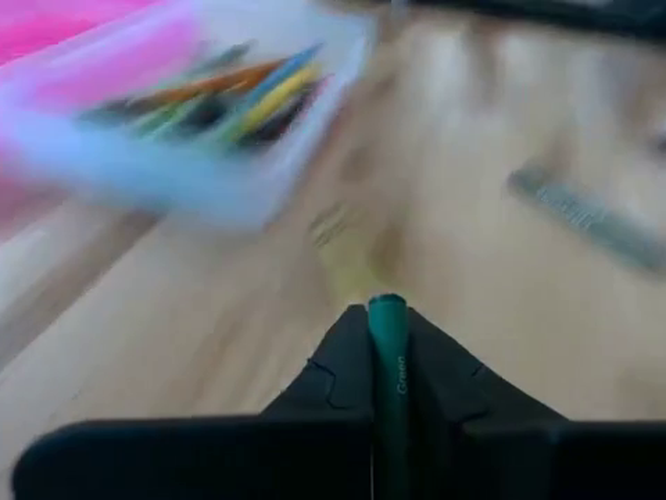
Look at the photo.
Q1. how much left or right till im lined up with the green crayon @ column 387, row 375
Give it in millimetres. Just the number. Use signs: + is left.
A1. 3

Q2. what depth is the green crayon @ column 387, row 375 at
Give it in millimetres. Just the number.
A2. 81

